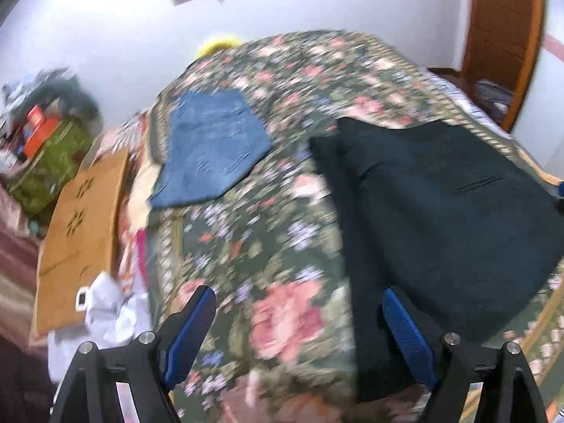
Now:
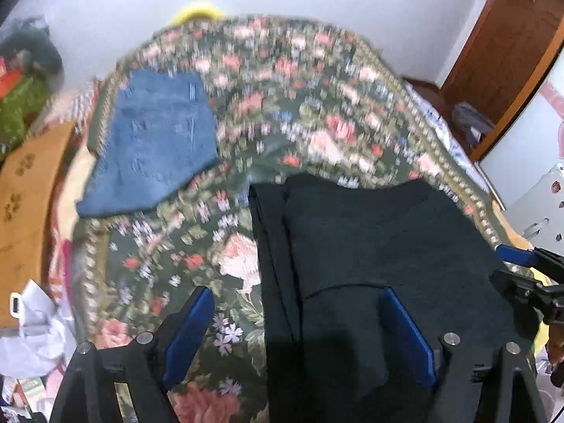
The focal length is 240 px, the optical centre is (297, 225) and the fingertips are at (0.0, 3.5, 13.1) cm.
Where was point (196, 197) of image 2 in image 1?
[261, 170]
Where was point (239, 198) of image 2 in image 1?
[299, 157]
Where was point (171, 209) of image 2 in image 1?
[237, 193]
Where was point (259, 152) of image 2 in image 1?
[307, 126]
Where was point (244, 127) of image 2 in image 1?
[289, 117]
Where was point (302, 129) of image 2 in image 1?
[337, 107]
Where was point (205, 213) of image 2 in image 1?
[271, 175]
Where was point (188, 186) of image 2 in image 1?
[250, 173]
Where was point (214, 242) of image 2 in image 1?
[283, 186]
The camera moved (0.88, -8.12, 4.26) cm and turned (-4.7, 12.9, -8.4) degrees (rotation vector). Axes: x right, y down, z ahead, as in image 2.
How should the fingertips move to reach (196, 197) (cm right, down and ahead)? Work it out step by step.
Same point in image 1: (261, 170)
Lens distortion: small
Corrected for the turn = (261, 170) rotated by (4.7, -12.9, 8.4) degrees = (212, 136)
Disparity in y = 136 - 197 = -61 px
Pixels from centre = 136 - 225 = -89 px
Depth = (focal length * move down - pixels from centre * move ahead) / disparity = (240 * (-8.12) - (-89) * 4.26) / (-61) = (-1948.8 - (-379.14)) / (-61) = -1569.66 / (-61) = 25.7 cm
Right of the camera: about -11.6 cm
Down from the camera: about -3.3 cm
Offset = (right, down, depth) - fingertips = (-11.6, -3.3, 25.7) - (0.0, 3.5, 13.1) = (-11.6, -6.8, 12.6) cm
If I closed now, would that point be between the fingertips? no
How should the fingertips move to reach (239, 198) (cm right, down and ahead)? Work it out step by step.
Same point in image 1: (299, 157)
Lens distortion: small
Corrected for the turn = (299, 157) rotated by (4.7, -12.9, 8.4) degrees = (256, 131)
Disparity in y = 131 - 198 = -67 px
Pixels from centre = 131 - 225 = -94 px
Depth = (focal length * move down - pixels from centre * move ahead) / disparity = (240 * (-8.12) - (-94) * 4.26) / (-67) = (-1948.8 - (-400.44)) / (-67) = -1548.36 / (-67) = 23.1 cm
Right of the camera: about -5.8 cm
Down from the camera: about -2.7 cm
Offset = (right, down, depth) - fingertips = (-5.8, -2.7, 23.1) - (0.0, 3.5, 13.1) = (-5.8, -6.2, 10.0) cm
If I closed now, would that point be between the fingertips? no
